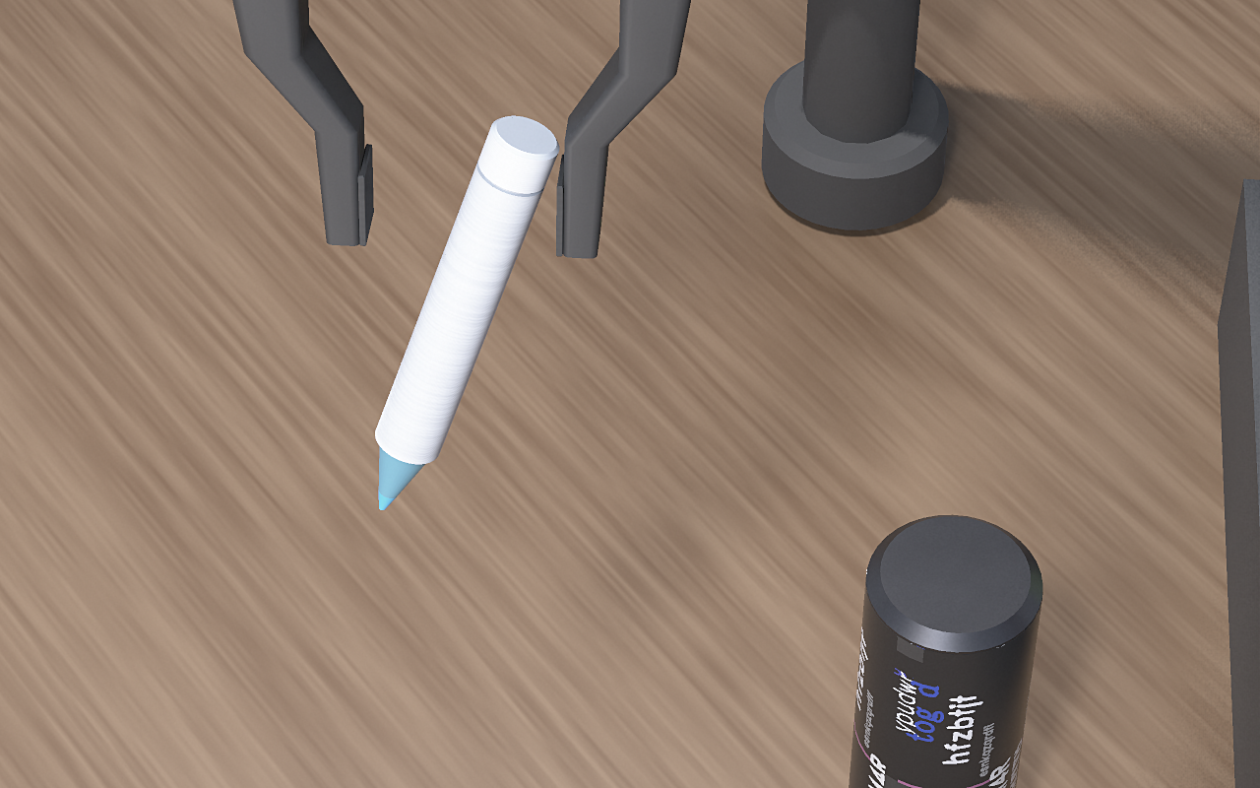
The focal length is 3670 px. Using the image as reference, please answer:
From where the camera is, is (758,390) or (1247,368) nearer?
(1247,368)

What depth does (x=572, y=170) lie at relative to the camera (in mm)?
828

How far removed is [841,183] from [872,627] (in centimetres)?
29.8

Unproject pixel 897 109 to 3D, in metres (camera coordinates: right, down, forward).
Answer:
(0.099, -0.105, 1.356)

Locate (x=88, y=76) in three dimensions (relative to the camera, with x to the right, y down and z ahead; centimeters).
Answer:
(-21.2, -12.4, 143.5)

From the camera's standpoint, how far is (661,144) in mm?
1411

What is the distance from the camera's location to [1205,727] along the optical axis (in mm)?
1225

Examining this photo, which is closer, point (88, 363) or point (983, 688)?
point (983, 688)

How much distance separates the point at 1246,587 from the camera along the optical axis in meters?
1.211

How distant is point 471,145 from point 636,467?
0.175m

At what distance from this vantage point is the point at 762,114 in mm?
1422

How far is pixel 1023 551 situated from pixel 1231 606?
0.171 meters

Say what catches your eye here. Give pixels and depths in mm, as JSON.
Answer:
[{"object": "marker", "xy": [463, 298], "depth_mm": 849}]

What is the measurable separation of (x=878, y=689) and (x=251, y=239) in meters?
0.371

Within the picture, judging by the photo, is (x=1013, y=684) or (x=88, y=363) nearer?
(x=1013, y=684)

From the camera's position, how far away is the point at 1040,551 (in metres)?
1.276

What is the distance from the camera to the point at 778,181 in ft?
4.521

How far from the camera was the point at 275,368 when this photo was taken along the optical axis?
133.2cm
